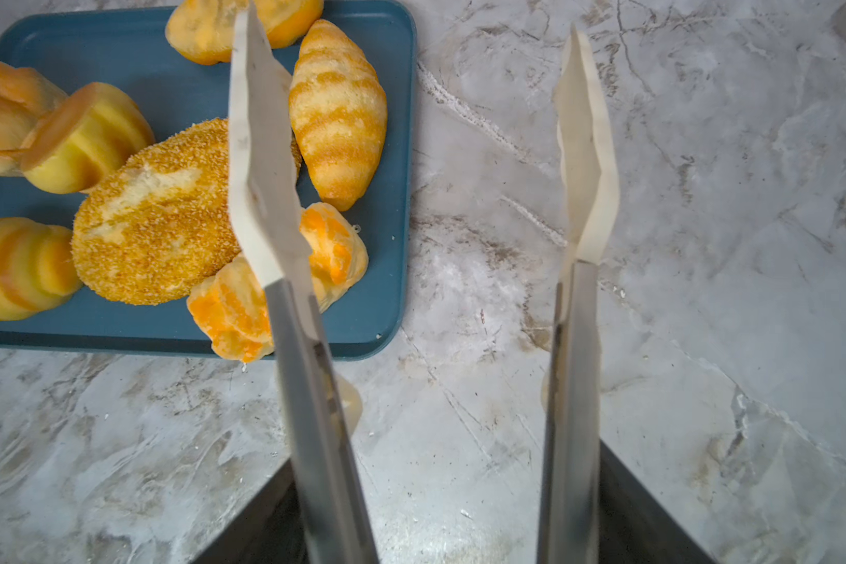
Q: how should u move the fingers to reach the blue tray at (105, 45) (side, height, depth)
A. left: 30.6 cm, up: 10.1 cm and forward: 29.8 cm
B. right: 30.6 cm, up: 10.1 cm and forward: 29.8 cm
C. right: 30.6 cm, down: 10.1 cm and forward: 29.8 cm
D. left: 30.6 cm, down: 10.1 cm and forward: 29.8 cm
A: A
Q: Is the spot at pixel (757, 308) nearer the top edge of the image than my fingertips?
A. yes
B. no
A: A
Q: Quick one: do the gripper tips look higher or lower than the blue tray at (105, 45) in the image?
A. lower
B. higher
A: A
